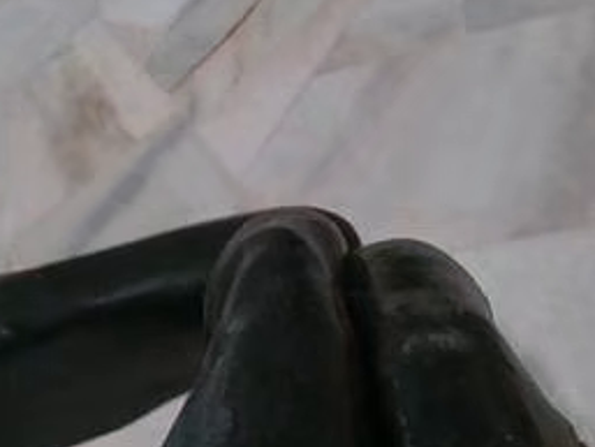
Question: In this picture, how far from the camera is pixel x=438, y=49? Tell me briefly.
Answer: About 48.4 inches.

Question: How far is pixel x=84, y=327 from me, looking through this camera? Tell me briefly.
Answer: Somewhere near 4.2 inches.

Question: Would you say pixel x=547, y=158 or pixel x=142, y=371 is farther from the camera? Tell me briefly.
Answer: The more distant is pixel x=547, y=158.

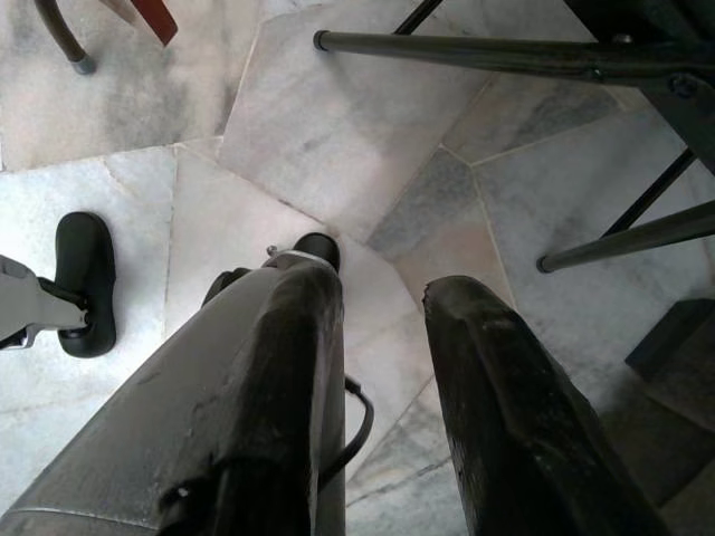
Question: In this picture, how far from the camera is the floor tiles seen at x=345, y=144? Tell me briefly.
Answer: About 24.6 inches.

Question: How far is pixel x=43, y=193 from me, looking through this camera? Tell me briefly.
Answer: Somewhere near 24.3 inches.

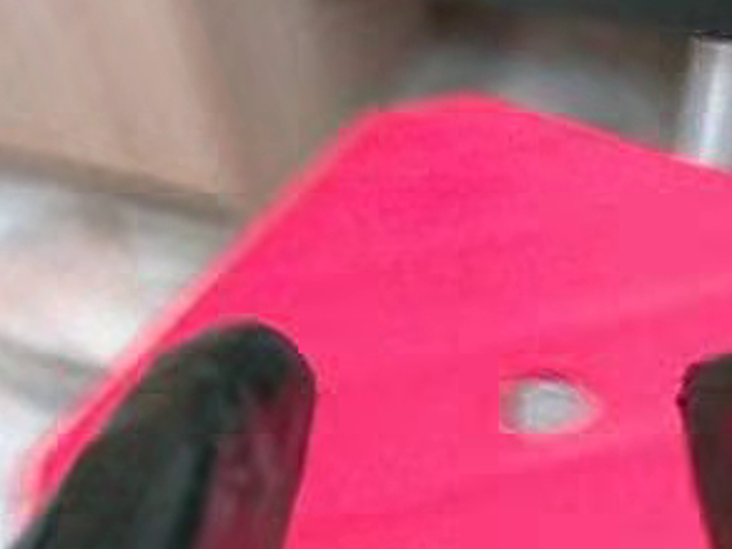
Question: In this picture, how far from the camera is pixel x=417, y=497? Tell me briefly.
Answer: About 11.7 inches.

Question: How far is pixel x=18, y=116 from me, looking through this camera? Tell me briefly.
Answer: Somewhere near 39.3 inches.

